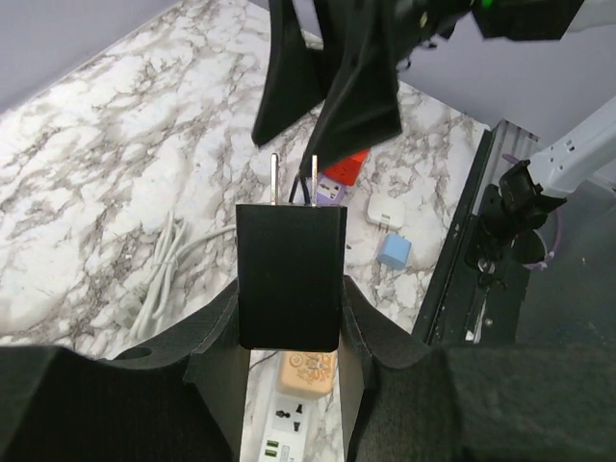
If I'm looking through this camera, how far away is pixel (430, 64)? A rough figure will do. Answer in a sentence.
It's roughly 82 cm from the lens.

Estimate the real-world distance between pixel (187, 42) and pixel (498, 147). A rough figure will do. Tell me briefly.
Around 68 cm.

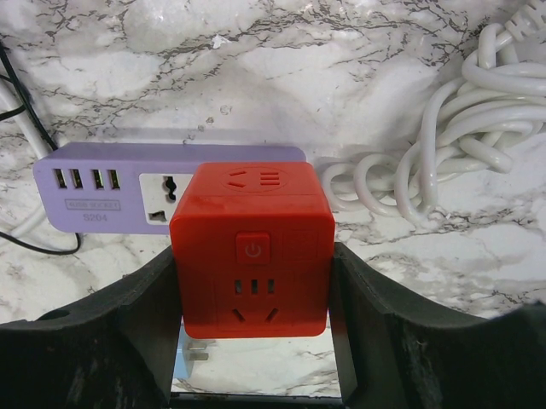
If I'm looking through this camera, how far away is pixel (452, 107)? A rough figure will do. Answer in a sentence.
It's roughly 18 cm from the lens.

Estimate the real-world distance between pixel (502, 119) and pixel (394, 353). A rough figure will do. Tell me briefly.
Around 16 cm.

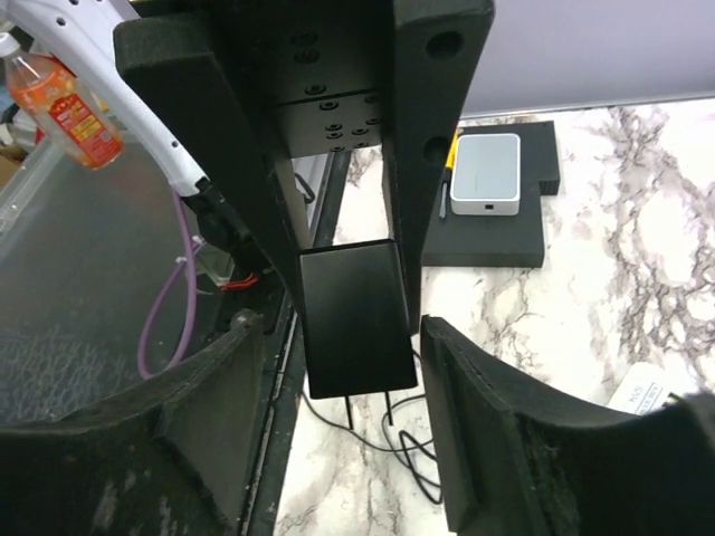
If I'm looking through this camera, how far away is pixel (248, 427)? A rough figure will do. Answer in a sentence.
It's roughly 12 cm from the lens.

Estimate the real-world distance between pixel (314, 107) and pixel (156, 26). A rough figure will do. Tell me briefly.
Around 6 cm.

